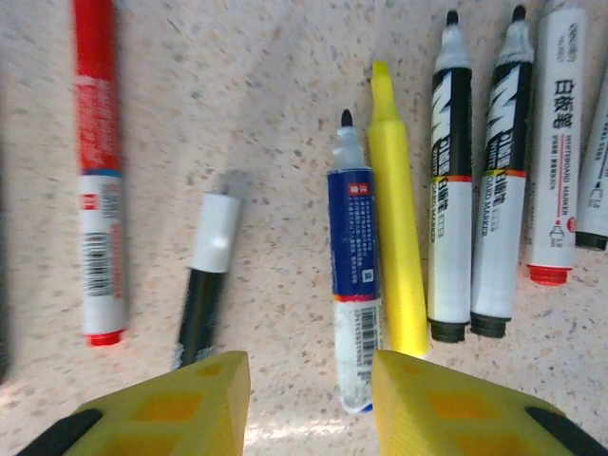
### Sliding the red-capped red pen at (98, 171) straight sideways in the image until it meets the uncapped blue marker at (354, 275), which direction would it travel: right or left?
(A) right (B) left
(A) right

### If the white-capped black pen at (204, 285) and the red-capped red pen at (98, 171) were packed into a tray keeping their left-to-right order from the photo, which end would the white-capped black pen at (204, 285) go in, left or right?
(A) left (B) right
(B) right

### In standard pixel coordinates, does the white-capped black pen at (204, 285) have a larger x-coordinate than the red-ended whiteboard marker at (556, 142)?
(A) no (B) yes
(A) no

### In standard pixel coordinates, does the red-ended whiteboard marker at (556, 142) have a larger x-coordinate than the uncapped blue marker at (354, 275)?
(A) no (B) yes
(B) yes

